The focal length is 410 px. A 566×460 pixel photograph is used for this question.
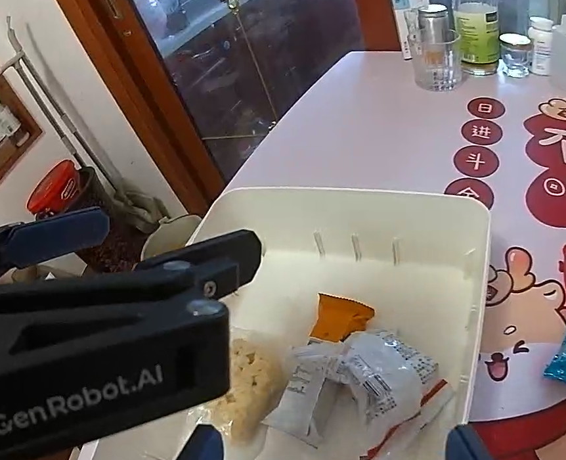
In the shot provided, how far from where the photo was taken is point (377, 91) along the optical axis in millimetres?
596

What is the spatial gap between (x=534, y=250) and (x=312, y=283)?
8.48 inches

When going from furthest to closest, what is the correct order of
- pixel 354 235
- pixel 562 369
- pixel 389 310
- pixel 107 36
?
1. pixel 107 36
2. pixel 354 235
3. pixel 389 310
4. pixel 562 369

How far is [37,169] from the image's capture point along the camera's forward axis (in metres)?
1.25

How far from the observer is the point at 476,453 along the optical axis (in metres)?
0.09

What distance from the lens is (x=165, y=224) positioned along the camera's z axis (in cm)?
145.5

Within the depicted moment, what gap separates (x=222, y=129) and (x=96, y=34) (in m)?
0.48

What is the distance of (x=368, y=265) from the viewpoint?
1.201ft

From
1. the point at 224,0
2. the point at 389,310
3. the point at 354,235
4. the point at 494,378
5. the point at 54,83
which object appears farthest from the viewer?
the point at 54,83

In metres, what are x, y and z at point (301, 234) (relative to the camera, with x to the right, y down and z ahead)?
(0.017, 0.004, 0.382)

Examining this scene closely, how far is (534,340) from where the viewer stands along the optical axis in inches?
10.54

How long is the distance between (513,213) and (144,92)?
1.06 meters

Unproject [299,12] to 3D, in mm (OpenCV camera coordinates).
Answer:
(20, -475, 777)

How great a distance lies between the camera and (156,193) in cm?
144.3

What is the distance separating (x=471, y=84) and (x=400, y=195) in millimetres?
379

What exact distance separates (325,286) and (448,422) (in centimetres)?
16.7

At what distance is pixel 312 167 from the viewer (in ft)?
1.65

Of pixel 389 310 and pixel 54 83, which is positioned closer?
pixel 389 310

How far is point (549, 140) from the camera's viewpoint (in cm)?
42.2

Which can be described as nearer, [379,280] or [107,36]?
[379,280]

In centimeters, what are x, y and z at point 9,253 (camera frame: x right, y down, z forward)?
(-10.9, 0.2, 13.4)

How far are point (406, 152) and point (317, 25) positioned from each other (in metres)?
0.48

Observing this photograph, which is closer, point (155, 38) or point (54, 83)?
point (155, 38)
